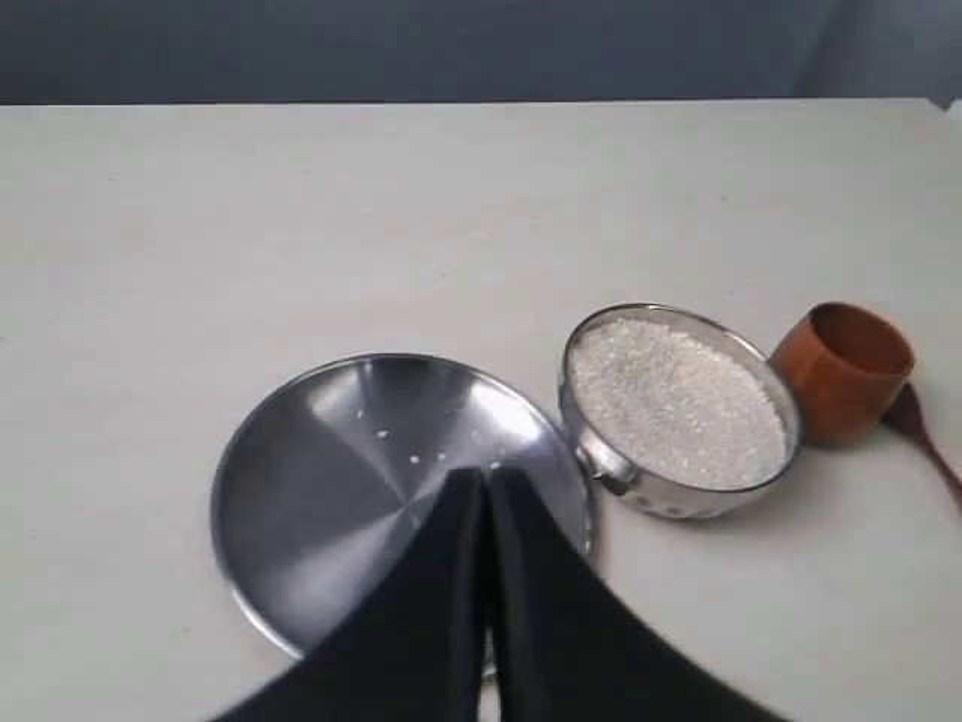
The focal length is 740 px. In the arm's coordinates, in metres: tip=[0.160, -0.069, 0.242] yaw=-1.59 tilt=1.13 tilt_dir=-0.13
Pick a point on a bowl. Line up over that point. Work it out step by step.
Bowl: at (659, 495)
Going straight down, the gripper lands: below the picture
Gap right in the picture ~ 0.143 m
Gap up in the picture ~ 0.145 m
Picture right, in the arm's axes = (cos(yaw), sin(yaw)) = (cos(-1.59), sin(-1.59)) = (-0.019, -1.000)
Picture up, in the arm's axes = (-sin(yaw), cos(yaw)) = (1.000, -0.019)
Move = gap right * picture right + gap up * picture up = 0.143 * (-0.019, -1.000) + 0.145 * (1.000, -0.019) = (0.142, -0.146) m
Goal = tip + move = (0.160, -0.069) + (0.142, -0.146) = (0.302, -0.215) m
Length of the move = sqrt(0.142**2 + (-0.146)**2) = 0.204 m
Lined up before the move (within 0.02 m)? 0.204 >= 0.02, so no
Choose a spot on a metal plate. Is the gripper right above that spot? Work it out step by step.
Metal plate: at (328, 480)
Going straight down, the gripper lands: below the picture
Gap right in the picture ~ -0.027 m
Gap up in the picture ~ 0.163 m
Picture right, in the arm's axes = (cos(yaw), sin(yaw)) = (cos(-1.59), sin(-1.59)) = (-0.019, -1.000)
Picture up, in the arm's axes = (-sin(yaw), cos(yaw)) = (1.000, -0.019)
Move = gap right * picture right + gap up * picture up = -0.027 * (-0.019, -1.000) + 0.163 * (1.000, -0.019) = (0.164, 0.024) m
Goal = tip + move = (0.160, -0.069) + (0.164, 0.024) = (0.324, -0.045) m
Length of the move = sqrt(0.164**2 + 0.024**2) = 0.166 m
Lined up (within 0.02 m)? 0.166 >= 0.02, so no
